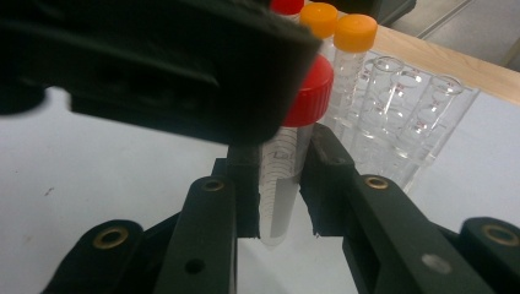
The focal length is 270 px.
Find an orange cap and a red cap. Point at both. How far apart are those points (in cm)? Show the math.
Orange cap: at (356, 26), depth ≈ 13.2 cm
Red cap: at (320, 77), depth ≈ 6.0 cm
Difference in the image plane ≈ 5.7 cm
Depth difference = 13.2 - 6.0 = 7.2 cm
Distance = sqrt(difference in the image plane^2 + depth difference^2) = sqrt(5.7^2 + 7.2^2) = 9.2 cm
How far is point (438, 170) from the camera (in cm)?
21.9
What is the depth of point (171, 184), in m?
0.223
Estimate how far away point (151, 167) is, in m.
0.235
